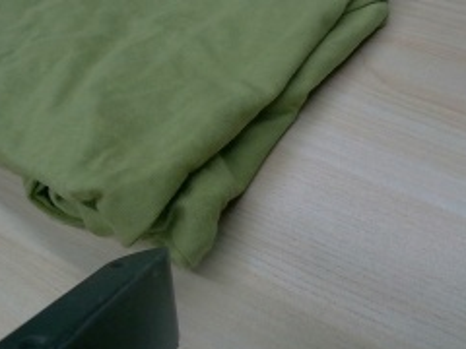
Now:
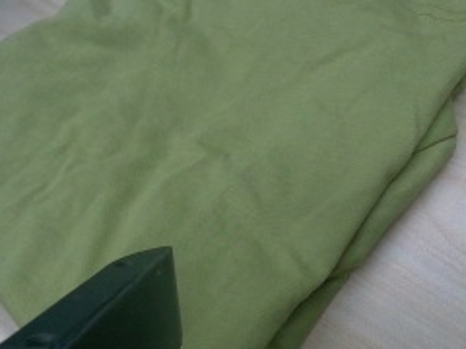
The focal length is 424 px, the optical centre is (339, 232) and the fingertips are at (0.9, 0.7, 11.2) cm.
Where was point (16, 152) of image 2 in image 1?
out of view
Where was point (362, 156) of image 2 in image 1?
[301, 10]
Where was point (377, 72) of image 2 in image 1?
out of view
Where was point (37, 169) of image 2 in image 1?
[5, 40]
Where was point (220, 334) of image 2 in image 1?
[179, 128]
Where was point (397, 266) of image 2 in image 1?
[342, 107]
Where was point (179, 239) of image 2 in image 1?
[140, 80]
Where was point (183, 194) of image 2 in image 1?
[143, 54]
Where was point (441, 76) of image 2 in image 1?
out of view
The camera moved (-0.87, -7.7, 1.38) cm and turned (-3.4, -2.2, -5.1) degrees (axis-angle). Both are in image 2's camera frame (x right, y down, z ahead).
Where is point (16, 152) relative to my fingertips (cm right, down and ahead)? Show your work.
Same point in image 1: out of view, so can't triangulate
Depth ~ 16.1 cm
Right of the camera = (x - centre x) * depth / focal length = (16 - 339) * 16.1 / 424 = -12.3 cm
Down from the camera = (y - centre y) * depth / focal length = (152 - 232) * 16.1 / 424 = -3.0 cm
Offset = (right, down, depth) - fingertips = (-12.3, -3.0, 16.1) - (0.9, 0.7, 11.2) = (-13.2, -3.7, 4.9) cm
Between the fingers? no
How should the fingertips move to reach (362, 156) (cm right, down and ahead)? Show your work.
Same point in image 1: (301, 10)
Lens distortion: small
Without the rotation = (301, 10) rotated by (3.4, 2.2, 5.1) degrees = (338, -25)
Shift in y = -25 - 156 = -181 px
Pixels from centre = -25 - 232 = -257 px
Depth = (focal length * move down - pixels from centre * move ahead) / shift = (424 * (-7.7) - (-257) * 1.38) / (-181) = (-3264.8 - (-354.66)) / (-181) = -2910.14 / (-181) = 16.1 cm
Right of the camera = (x - centre x) * depth / focal length = (362 - 339) * 16.1 / 424 = 0.9 cm
Down from the camera = (y - centre y) * depth / focal length = (156 - 232) * 16.1 / 424 = -2.9 cm
Offset = (right, down, depth) - fingertips = (0.9, -2.9, 16.1) - (0.9, 0.7, 11.2) = (0.0, -3.6, 4.9) cm
Between the fingers? no
